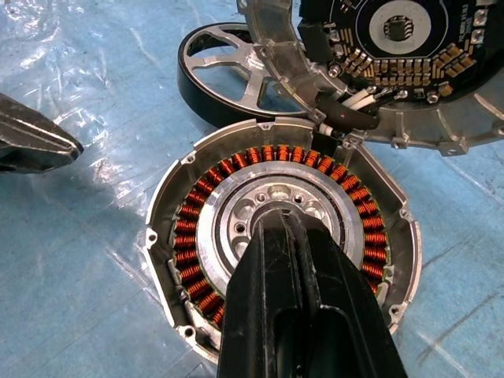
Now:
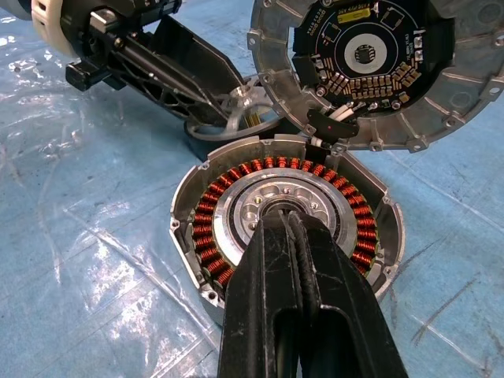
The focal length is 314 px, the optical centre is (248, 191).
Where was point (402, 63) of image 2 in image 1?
[451, 45]
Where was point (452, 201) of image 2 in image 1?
[483, 194]
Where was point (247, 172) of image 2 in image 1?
[241, 166]
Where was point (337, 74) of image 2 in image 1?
[357, 51]
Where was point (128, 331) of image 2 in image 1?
[114, 338]
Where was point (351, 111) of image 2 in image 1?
[372, 98]
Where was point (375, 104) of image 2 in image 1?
[404, 92]
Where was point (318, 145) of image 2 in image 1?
[328, 133]
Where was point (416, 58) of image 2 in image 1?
[472, 40]
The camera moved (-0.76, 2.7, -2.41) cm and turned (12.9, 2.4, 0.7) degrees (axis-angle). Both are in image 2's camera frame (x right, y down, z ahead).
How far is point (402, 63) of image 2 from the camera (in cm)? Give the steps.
Match in image 1: (451, 45)
Lens distortion: small
Corrected for the turn = (451, 45) rotated by (-12.9, -2.4, -0.7) degrees = (418, 124)
Shift in y = 124 − 63 = 61 px
Pixels from centre = 124 − 191 = -67 px
Depth = (focal length × move down − pixels from centre × move ahead) ÷ shift = (314 × 2.7 − (-67) × (-2.41)) ÷ 61 = (847.8 − 161.47) ÷ 61 = 686.33 ÷ 61 = 11.3 cm
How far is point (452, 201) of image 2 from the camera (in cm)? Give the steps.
Match in image 1: (483, 194)
Lens distortion: small
Corrected for the turn = (483, 194) rotated by (-12.9, -2.4, -0.7) degrees = (469, 262)
Shift in y = 262 − 201 = 61 px
Pixels from centre = 262 − 191 = 71 px
Depth = (focal length × move down − pixels from centre × move ahead) ÷ shift = (314 × 2.7 − 71 × (-2.41)) ÷ 61 = (847.8 − (-171.11)) ÷ 61 = 1018.91 ÷ 61 = 16.7 cm
